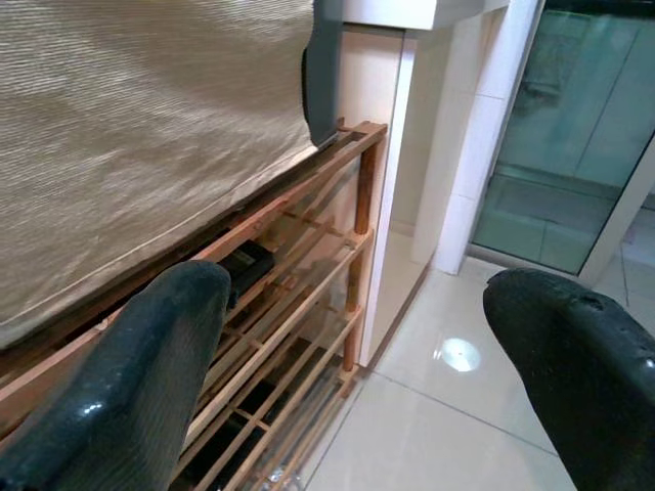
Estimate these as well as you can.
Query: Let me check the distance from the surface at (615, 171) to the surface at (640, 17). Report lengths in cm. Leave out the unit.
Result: 33.4
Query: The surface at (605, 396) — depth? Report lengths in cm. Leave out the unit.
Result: 6.5
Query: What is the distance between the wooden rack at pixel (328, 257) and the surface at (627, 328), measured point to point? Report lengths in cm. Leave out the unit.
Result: 58.9
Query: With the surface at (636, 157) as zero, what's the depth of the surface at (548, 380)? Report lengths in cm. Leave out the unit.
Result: -89.3
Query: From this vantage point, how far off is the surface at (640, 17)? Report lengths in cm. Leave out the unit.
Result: 87.5
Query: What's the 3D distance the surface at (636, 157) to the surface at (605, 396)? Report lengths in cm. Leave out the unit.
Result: 116.7
